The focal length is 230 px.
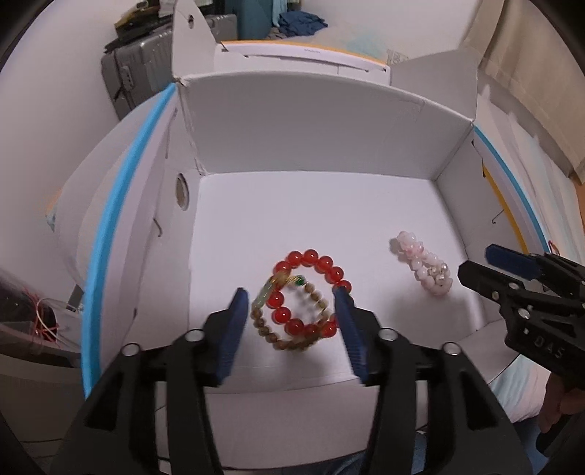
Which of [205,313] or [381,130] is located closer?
[205,313]

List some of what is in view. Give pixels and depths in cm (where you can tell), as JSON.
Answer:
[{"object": "brown bead bracelet", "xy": [263, 329]}, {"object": "red bead bracelet", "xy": [322, 265]}, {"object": "grey suitcase", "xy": [135, 73]}, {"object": "pink bead bracelet", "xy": [424, 267]}, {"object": "white cardboard box", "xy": [314, 135], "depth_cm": 21.1}]

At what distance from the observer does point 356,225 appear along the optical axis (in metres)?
0.227

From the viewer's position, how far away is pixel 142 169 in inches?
3.94

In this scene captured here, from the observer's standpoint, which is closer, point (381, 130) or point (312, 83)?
point (312, 83)

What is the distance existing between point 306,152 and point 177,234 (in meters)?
0.155

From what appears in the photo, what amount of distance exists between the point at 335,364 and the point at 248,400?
0.251 feet

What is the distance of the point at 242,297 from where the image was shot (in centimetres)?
11.1

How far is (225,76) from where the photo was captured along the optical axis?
0.467 ft

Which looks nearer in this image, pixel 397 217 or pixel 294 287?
pixel 294 287

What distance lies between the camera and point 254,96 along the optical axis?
0.540 feet

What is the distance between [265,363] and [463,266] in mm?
166

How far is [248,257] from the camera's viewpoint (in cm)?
19.9

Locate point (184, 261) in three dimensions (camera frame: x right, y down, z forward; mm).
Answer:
(-91, 19, 177)

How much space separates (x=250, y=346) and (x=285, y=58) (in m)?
0.435

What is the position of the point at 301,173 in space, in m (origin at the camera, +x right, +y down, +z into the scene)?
(0.013, -0.078, 0.253)

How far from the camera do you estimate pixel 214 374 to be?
60mm

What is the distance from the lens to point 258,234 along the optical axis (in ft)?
0.693
